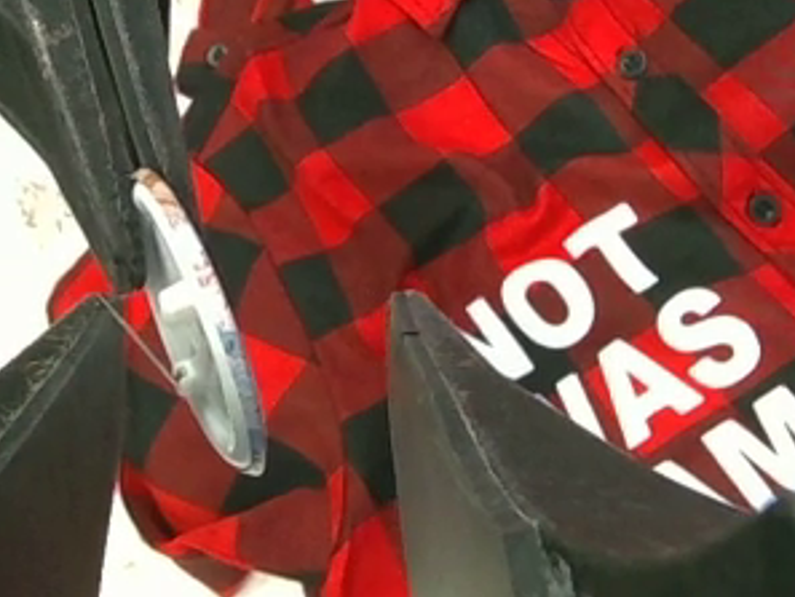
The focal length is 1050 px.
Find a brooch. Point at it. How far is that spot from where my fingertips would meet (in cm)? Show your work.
Where the fingertips would meet: pixel (253, 319), depth ≈ 14.9 cm
Brooch: pixel (188, 314), depth ≈ 13.4 cm
Forward = object depth − fingertip depth = 13.4 − 14.9 = -1.5 cm
Right of the fingertips ≈ -0.8 cm
Down from the fingertips ≈ -0.3 cm
Straight-line distance = √(forward² + right² + down²) = √((-1.5)² + (-0.8)² + (-0.3)²) = 1.7 cm
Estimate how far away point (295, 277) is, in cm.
45.8
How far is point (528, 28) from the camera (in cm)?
47.1
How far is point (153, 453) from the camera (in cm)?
44.7
